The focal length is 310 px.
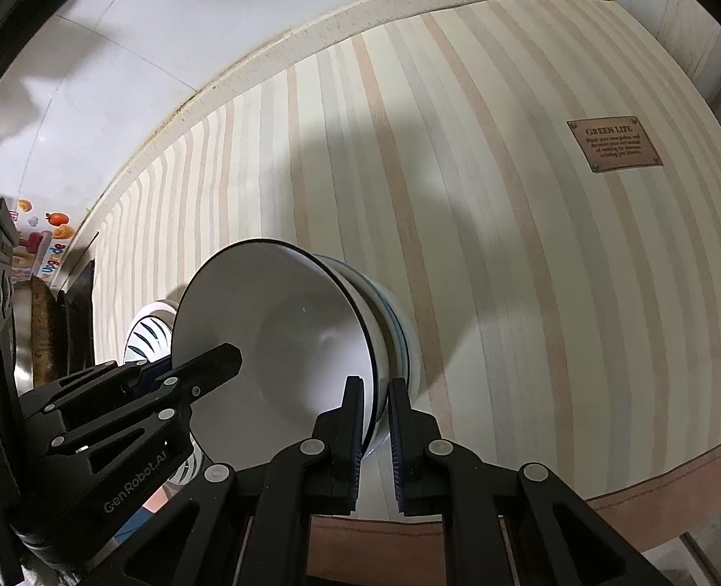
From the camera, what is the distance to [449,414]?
0.188 m

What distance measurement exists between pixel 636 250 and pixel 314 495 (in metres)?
0.224

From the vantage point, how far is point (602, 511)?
0.128m

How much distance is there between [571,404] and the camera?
15.6cm

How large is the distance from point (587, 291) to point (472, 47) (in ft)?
0.750

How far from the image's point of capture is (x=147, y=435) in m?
0.073

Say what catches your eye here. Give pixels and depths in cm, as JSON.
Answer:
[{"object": "striped tabletop", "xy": [527, 267], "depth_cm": 17.7}, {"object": "brown label", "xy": [615, 144], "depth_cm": 15.1}]

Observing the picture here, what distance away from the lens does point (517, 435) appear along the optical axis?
16.8 cm

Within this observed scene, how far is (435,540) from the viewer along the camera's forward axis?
0.175m

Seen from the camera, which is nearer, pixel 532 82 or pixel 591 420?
pixel 591 420

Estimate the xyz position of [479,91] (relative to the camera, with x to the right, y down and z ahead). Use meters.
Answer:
(0.092, -0.161, 0.197)

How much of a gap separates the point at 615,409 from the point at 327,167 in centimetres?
28.1

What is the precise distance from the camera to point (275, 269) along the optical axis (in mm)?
157

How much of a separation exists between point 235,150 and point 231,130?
0.037m

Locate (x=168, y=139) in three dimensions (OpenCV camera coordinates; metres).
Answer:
(-0.274, -0.220, 0.342)

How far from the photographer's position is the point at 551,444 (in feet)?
0.515

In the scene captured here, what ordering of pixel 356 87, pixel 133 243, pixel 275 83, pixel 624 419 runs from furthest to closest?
1. pixel 133 243
2. pixel 275 83
3. pixel 356 87
4. pixel 624 419

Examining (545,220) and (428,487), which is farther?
(545,220)
